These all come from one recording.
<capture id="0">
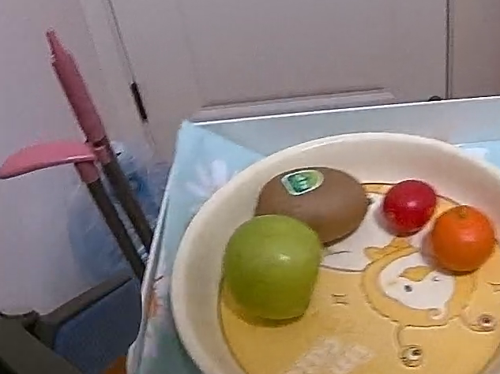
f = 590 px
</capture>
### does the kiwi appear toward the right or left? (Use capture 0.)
right

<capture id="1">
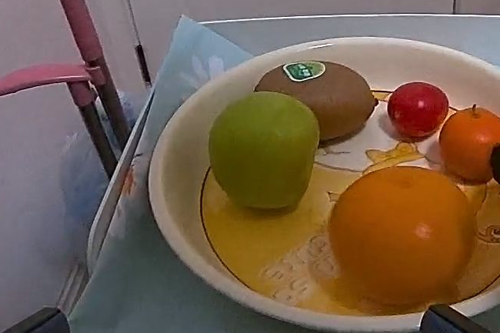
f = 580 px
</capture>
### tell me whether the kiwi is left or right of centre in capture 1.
right

